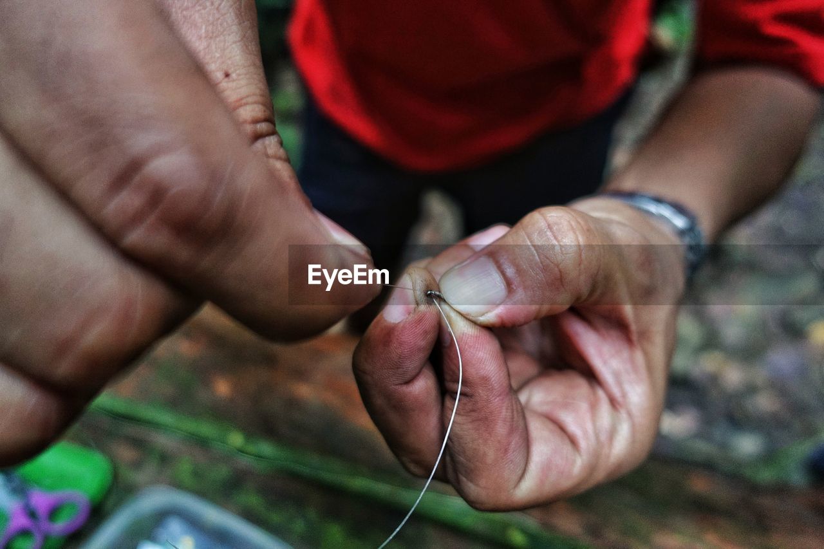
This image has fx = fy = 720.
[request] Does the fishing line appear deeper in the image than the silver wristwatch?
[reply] no
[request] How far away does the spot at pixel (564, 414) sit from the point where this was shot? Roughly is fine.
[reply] In this image, the depth of the spot at pixel (564, 414) is roughly 308 millimeters.
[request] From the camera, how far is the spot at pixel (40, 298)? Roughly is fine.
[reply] The depth at the spot at pixel (40, 298) is 218 millimeters.
